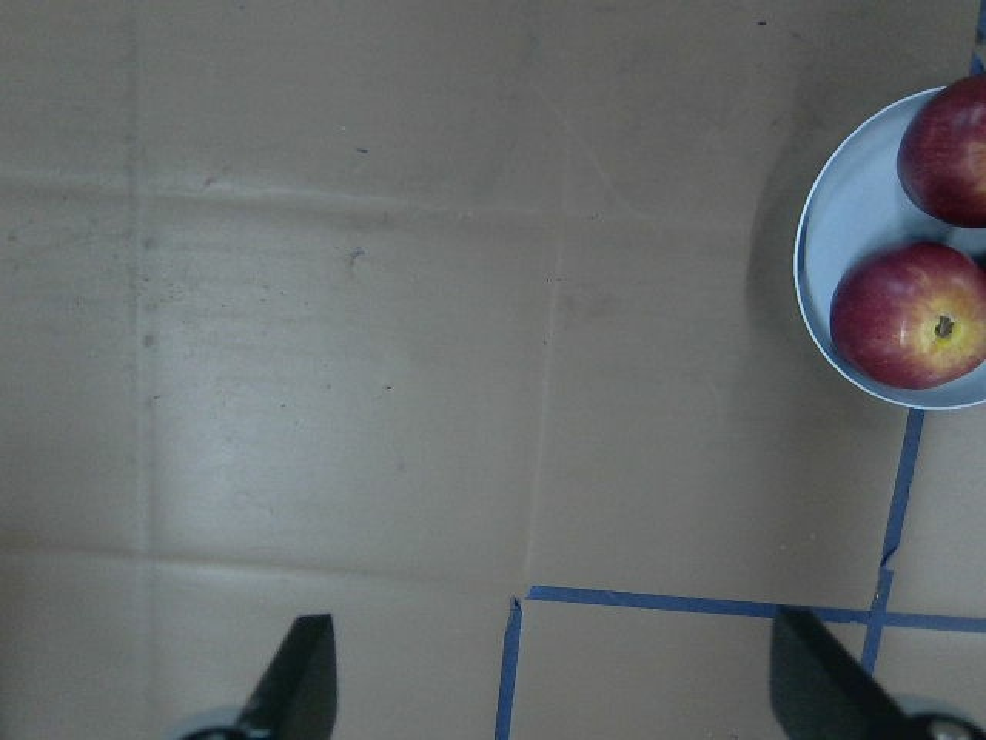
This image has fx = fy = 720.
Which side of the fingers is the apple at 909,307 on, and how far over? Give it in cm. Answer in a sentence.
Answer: The lateral move that lines the hand up with the apple at 909,307 is 20 cm to the right.
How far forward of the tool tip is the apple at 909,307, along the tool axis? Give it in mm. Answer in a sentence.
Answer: Depth-wise, along the approach, the apple at 909,307 lies in front of the fingers by 212 mm.
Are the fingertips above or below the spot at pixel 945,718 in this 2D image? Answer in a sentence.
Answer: The fingertips appear above the spot at pixel 945,718 in the 2D image.
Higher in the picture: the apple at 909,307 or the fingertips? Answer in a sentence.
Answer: In the picture, the apple at 909,307 appears higher than the fingertips.
